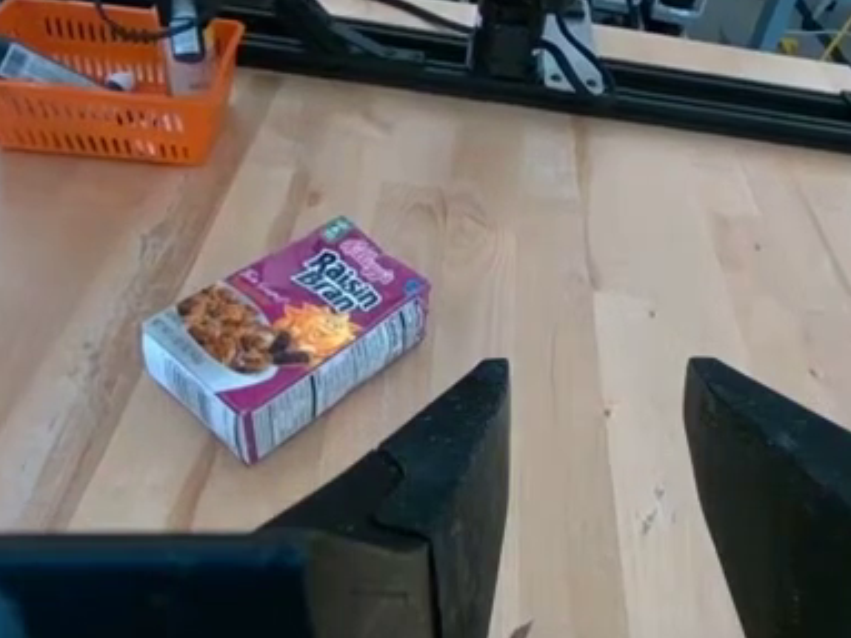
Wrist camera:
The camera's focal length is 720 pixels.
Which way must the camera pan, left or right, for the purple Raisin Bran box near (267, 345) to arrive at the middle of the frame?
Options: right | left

left

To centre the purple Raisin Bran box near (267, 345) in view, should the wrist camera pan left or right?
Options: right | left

left

